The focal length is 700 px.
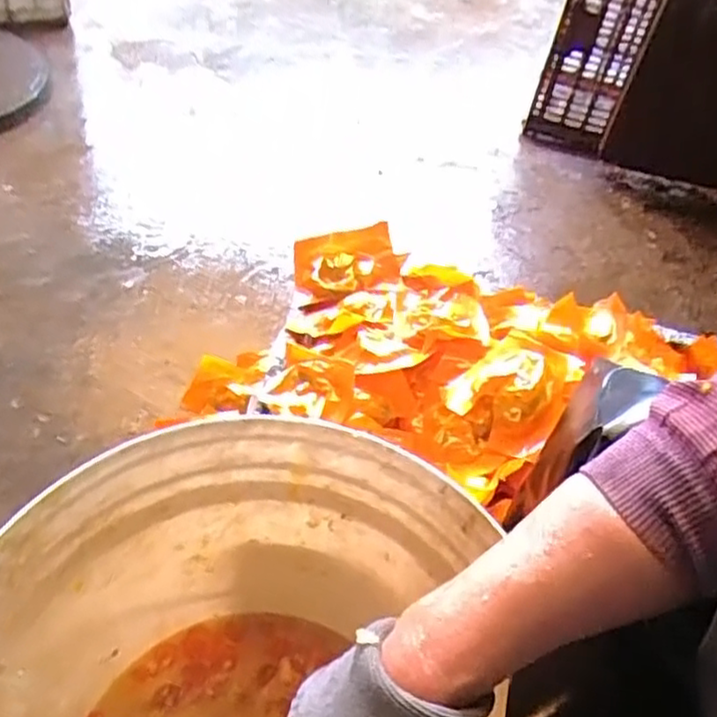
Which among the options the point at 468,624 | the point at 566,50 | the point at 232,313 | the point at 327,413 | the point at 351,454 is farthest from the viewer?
the point at 566,50

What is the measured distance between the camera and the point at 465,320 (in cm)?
63.2

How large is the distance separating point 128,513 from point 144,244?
29.43 inches

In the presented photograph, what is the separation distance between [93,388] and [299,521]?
19.51 inches

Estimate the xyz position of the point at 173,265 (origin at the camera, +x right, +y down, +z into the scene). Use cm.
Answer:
(-28.1, -14.1, 106.3)

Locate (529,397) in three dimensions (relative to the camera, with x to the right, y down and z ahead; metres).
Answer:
(0.133, 0.030, 0.543)

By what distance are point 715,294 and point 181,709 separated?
1.066 m

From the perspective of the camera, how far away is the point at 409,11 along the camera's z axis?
2.157 meters

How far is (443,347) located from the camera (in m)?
0.624

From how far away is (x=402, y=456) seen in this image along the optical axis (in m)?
0.409

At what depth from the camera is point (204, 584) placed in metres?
0.542

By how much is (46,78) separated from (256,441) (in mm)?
1340

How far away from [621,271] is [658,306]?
11.0 centimetres

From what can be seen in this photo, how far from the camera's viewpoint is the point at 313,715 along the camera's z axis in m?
0.318

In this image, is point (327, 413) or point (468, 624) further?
point (327, 413)

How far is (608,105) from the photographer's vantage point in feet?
5.118

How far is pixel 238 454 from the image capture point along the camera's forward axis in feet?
1.412

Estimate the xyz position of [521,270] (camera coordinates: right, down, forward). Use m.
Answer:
(0.277, -0.149, 1.190)

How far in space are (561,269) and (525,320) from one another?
601mm

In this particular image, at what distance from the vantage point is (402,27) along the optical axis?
6.941ft

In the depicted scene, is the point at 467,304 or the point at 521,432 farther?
the point at 467,304

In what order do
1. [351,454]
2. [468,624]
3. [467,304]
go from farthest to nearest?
[467,304], [351,454], [468,624]

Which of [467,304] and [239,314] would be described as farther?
[239,314]
